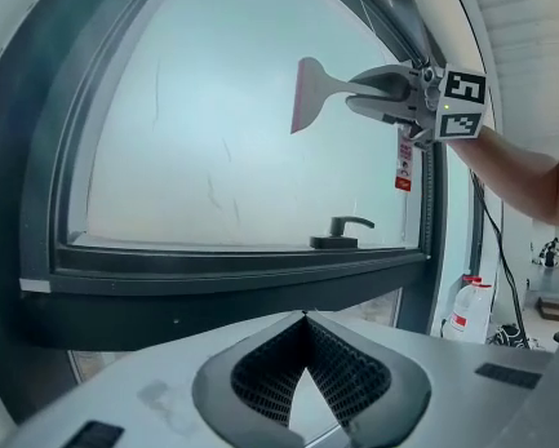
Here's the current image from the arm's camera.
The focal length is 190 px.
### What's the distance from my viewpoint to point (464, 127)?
16.9 cm

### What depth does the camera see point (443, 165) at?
51.3 cm

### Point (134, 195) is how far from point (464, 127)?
42.9 cm

